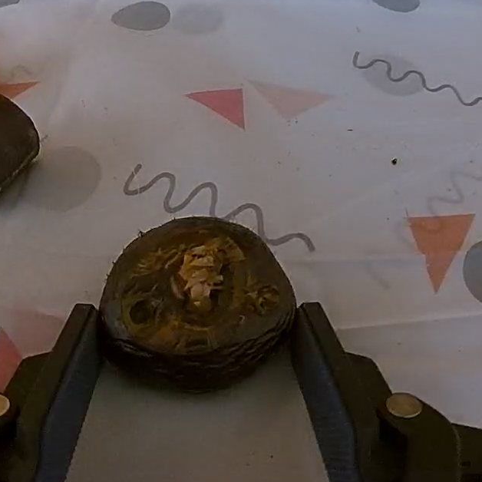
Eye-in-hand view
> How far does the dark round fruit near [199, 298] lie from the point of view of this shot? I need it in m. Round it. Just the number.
0.10
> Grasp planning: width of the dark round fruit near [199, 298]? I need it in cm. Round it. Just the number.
4
